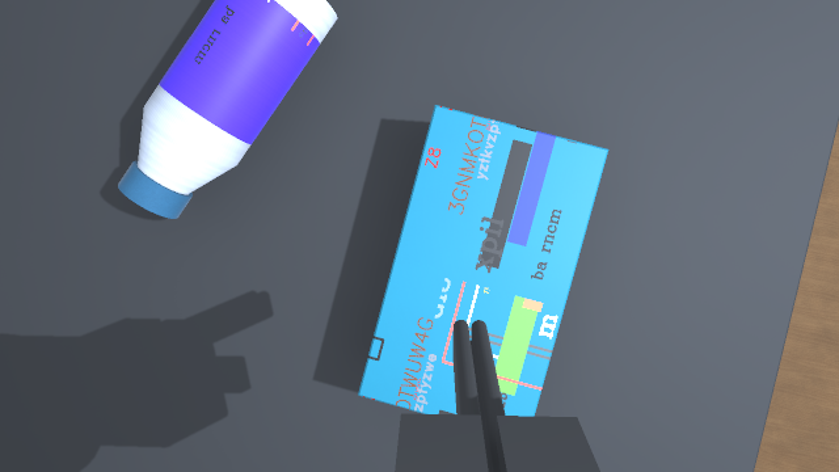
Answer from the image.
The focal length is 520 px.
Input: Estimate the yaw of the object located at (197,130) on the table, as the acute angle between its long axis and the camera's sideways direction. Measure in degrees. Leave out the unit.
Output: 55
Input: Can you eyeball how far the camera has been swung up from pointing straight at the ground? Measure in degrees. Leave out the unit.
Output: 3
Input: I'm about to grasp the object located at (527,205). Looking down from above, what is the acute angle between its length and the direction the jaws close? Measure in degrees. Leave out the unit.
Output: 76
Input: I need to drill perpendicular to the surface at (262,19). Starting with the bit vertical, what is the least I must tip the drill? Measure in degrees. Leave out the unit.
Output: 19
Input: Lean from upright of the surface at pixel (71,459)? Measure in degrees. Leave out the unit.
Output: 90
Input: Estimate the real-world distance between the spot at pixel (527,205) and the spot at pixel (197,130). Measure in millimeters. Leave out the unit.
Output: 148
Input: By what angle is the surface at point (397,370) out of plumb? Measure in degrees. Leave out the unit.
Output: 90
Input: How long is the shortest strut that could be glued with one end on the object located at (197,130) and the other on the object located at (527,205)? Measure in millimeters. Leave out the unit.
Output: 65
